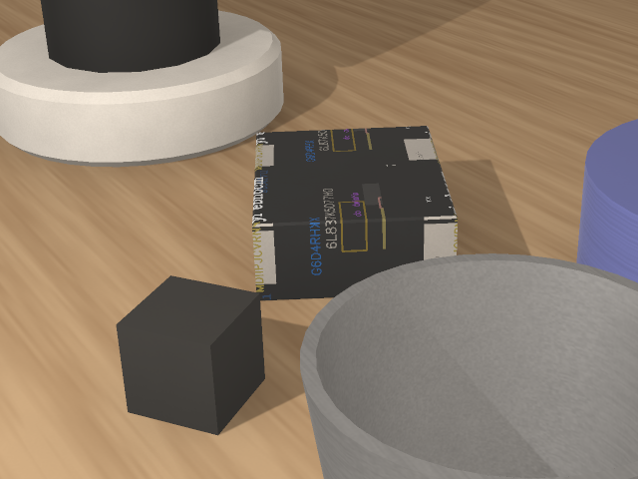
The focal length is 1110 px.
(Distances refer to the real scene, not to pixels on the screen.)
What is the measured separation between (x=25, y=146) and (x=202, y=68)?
8.8 centimetres

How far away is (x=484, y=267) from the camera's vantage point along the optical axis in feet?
0.780

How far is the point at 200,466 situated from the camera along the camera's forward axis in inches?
12.12

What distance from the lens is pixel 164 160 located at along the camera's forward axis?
494mm

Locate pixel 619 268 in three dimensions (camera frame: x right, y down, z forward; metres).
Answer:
(0.093, 0.009, 0.343)

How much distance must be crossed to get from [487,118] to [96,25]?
188 millimetres

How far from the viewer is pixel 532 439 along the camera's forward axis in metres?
0.249

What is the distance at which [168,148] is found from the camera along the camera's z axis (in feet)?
1.609

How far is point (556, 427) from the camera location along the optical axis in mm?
245

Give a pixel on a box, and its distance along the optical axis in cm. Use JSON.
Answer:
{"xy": [346, 208], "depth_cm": 38.2}

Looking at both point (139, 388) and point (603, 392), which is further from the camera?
point (139, 388)

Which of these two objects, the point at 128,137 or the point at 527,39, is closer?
the point at 128,137

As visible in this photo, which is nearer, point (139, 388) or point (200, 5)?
point (139, 388)

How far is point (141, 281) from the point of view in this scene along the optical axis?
0.402m

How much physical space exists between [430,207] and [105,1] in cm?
19.3

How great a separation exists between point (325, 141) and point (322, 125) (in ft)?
0.321

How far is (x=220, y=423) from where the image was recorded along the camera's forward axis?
320mm

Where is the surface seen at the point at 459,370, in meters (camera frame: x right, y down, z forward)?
(0.031, 0.029, 0.245)
